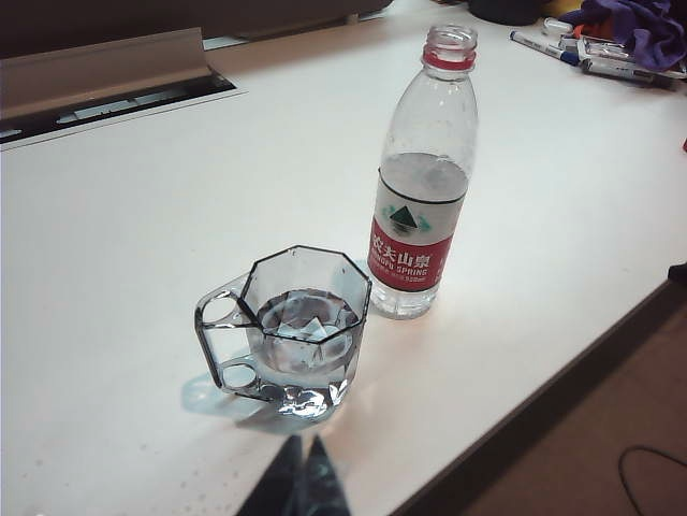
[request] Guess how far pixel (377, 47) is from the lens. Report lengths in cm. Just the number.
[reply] 85.4
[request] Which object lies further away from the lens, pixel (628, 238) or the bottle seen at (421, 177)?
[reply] pixel (628, 238)
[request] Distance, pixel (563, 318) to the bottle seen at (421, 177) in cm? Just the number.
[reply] 20.9
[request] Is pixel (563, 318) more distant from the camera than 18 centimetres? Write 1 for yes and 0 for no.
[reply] 1
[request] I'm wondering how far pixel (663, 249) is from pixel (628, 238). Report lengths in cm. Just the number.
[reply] 3.6
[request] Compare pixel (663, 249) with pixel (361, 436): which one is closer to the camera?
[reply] pixel (361, 436)
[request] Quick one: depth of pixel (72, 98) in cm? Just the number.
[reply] 64.0
